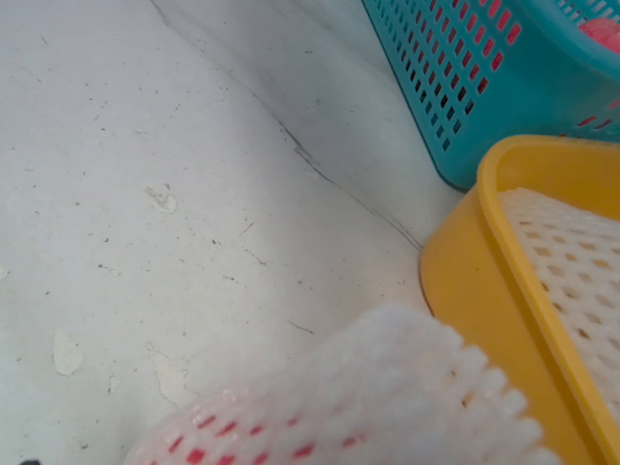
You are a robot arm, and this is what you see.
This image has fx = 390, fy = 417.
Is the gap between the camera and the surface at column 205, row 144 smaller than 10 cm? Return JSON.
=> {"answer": false}
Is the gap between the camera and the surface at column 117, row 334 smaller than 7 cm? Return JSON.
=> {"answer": false}
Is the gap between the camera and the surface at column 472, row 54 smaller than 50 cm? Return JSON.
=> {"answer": true}
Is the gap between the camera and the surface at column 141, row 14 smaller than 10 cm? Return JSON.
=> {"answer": false}
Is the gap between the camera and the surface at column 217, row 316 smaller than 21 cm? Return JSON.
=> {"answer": true}
